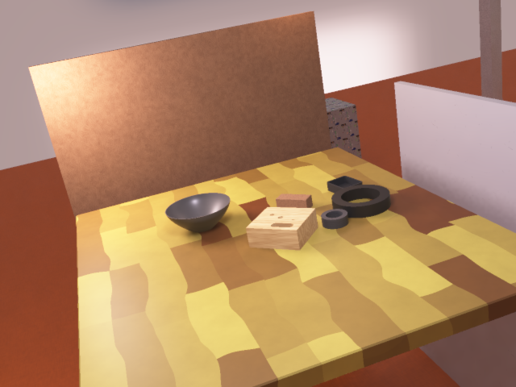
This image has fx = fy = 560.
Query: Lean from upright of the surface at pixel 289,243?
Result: 0 degrees
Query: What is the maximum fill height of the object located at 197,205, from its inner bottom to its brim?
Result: 4.3 centimetres
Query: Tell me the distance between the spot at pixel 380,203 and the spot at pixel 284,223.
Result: 19.5 centimetres
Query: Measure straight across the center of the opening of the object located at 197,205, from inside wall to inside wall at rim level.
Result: 13.1 centimetres
